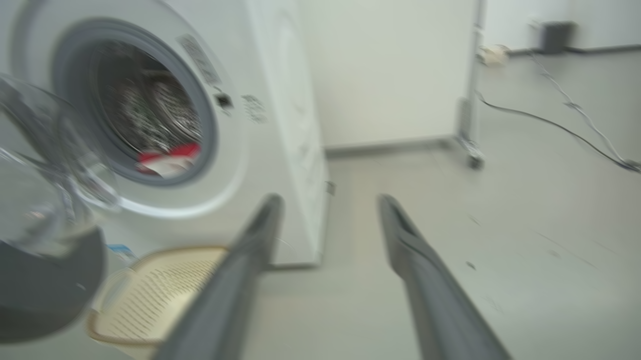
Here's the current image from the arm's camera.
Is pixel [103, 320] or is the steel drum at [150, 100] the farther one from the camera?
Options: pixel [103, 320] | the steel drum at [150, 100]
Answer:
the steel drum at [150, 100]
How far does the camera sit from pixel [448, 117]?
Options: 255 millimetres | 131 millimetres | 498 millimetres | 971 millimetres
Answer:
971 millimetres
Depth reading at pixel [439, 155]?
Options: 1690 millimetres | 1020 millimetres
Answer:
1020 millimetres
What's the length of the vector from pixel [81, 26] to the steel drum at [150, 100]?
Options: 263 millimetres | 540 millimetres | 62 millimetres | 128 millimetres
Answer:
263 millimetres
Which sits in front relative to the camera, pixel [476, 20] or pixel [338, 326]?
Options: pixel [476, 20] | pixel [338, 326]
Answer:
pixel [338, 326]
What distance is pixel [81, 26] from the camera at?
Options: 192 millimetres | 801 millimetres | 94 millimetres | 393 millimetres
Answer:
393 millimetres
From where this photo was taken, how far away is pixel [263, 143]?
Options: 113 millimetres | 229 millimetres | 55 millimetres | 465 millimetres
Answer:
465 millimetres
